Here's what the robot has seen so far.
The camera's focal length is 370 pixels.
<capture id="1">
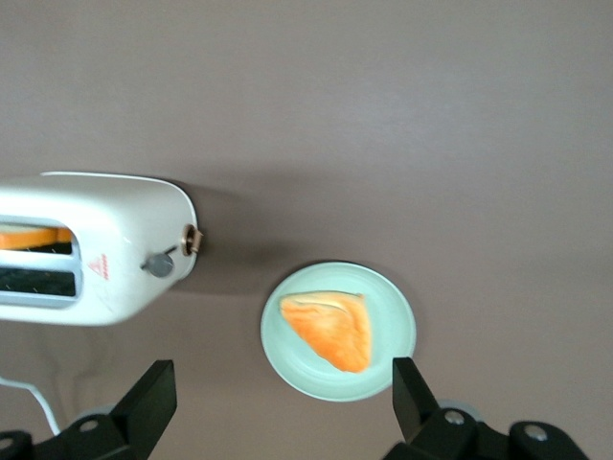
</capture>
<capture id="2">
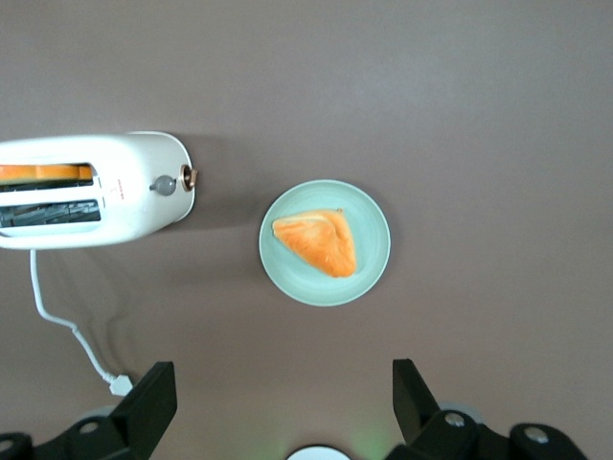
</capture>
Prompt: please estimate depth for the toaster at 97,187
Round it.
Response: ~42 centimeters

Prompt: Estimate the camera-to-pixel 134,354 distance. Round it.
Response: ~65 centimeters

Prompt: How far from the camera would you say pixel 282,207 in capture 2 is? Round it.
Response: ~57 centimeters

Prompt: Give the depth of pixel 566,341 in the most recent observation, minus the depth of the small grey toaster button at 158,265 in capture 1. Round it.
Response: 27 centimeters

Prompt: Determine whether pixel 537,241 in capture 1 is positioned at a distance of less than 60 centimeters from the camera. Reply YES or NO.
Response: YES

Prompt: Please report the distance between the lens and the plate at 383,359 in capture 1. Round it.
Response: ~50 centimeters

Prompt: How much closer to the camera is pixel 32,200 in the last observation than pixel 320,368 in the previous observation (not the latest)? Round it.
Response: 9 centimeters

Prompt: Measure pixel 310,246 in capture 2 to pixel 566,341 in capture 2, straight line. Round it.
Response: ~46 centimeters

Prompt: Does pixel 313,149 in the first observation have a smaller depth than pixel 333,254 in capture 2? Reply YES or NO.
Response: YES

